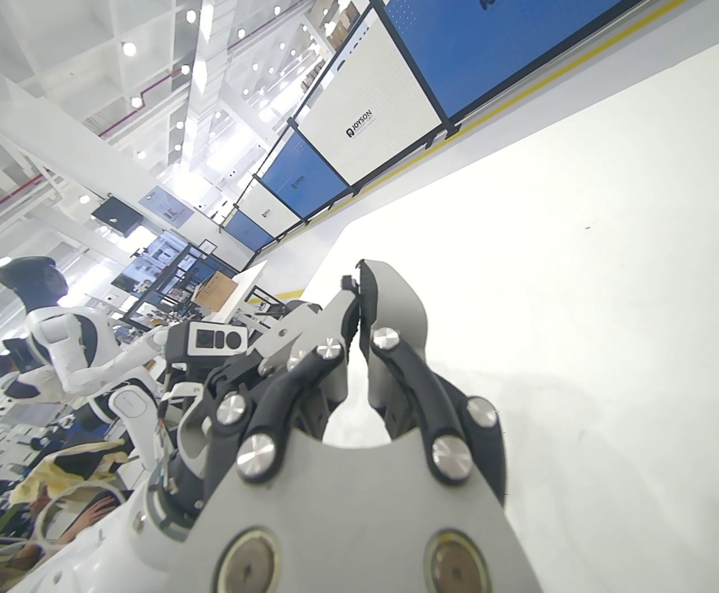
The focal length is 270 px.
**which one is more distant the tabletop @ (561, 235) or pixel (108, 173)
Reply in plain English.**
Checking the tabletop @ (561, 235) against pixel (108, 173), the farther from the camera turns out to be pixel (108, 173).

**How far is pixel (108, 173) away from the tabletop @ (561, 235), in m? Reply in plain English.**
Measured point to point, pixel (108, 173) and the tabletop @ (561, 235) are 5.769 metres apart.

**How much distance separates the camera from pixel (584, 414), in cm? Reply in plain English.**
From the viewpoint of this photo, pixel (584, 414) is 16.3 centimetres away.

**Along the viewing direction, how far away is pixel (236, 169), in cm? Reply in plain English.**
The camera is separated from pixel (236, 169) by 513.6 centimetres.

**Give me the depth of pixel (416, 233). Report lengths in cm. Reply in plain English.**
The depth of pixel (416, 233) is 43.7 centimetres.

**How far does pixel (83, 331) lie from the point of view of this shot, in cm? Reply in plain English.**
The camera is separated from pixel (83, 331) by 121.0 centimetres.

